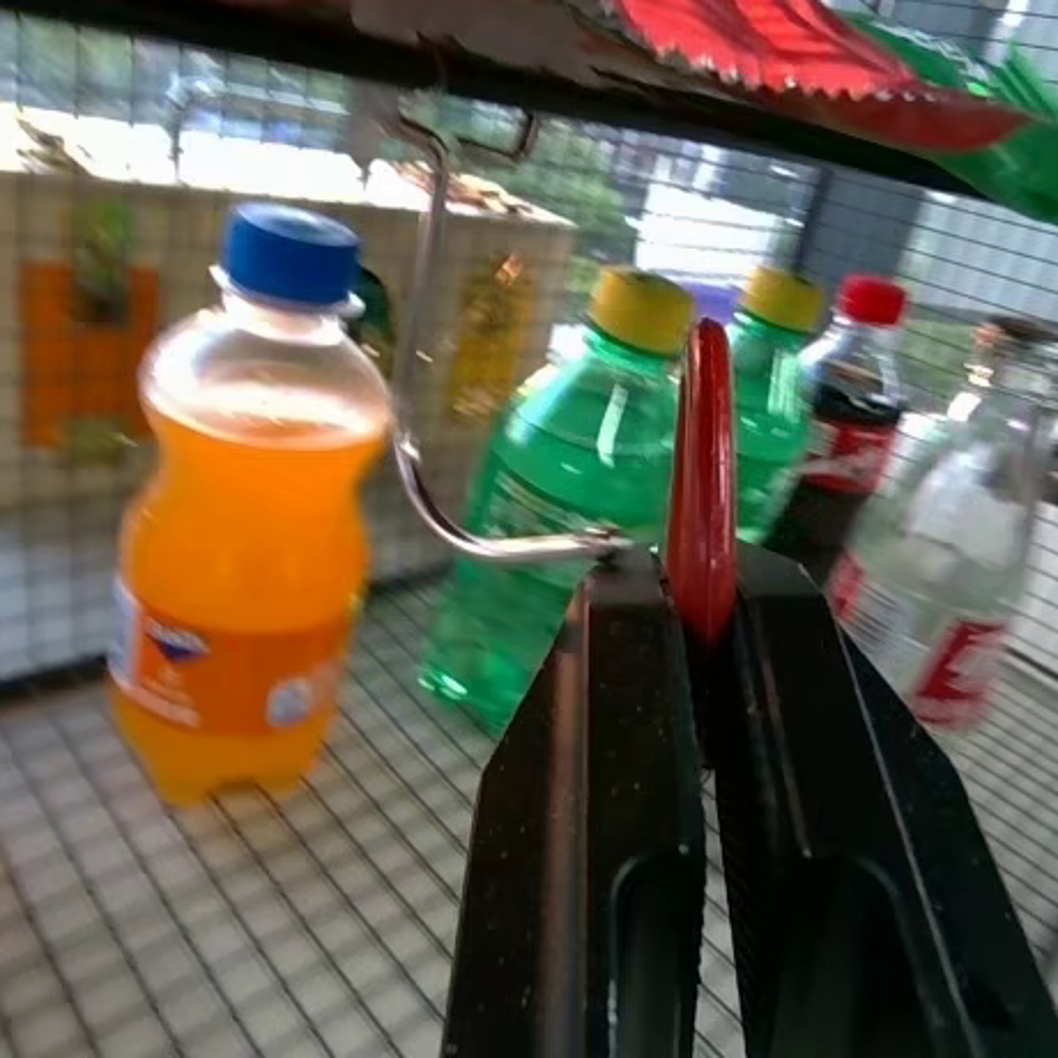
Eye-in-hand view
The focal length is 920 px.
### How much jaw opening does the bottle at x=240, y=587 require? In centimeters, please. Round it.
about 5 cm

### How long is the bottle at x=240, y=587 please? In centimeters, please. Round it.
about 15 cm

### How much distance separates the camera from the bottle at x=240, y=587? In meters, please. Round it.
about 0.22 m

